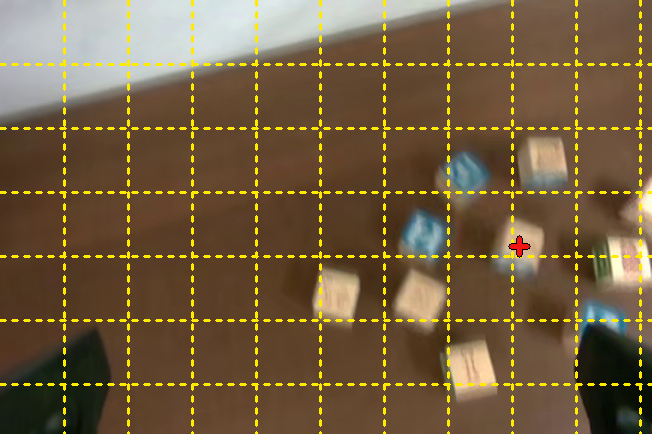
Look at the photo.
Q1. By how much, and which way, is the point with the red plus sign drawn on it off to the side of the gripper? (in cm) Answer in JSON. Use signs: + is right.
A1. {"right_cm": 13.7}

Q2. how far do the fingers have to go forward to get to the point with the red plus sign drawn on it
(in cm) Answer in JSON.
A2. {"result_cm": 24.6}

